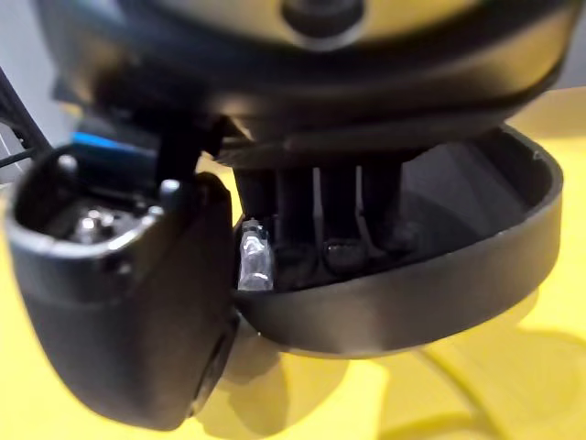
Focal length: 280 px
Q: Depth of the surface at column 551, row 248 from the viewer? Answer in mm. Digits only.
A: 99
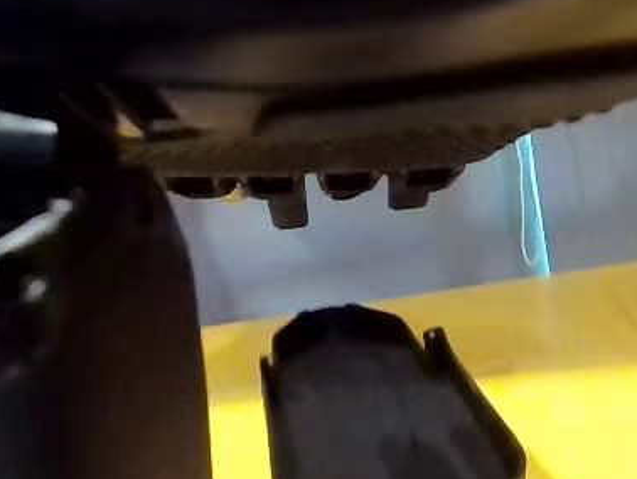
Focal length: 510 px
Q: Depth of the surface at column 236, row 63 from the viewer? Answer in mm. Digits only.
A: 50
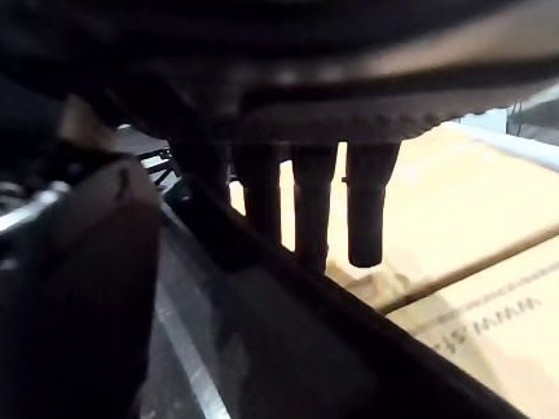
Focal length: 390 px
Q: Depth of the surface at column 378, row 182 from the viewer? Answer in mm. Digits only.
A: 115
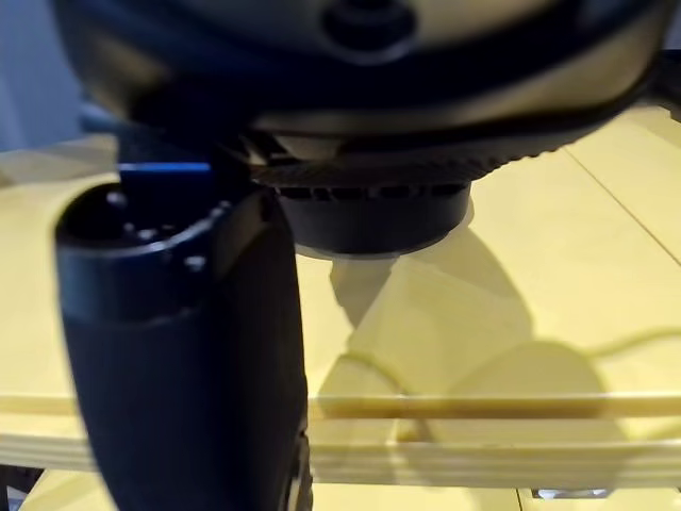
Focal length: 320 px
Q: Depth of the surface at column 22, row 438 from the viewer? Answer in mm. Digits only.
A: 132
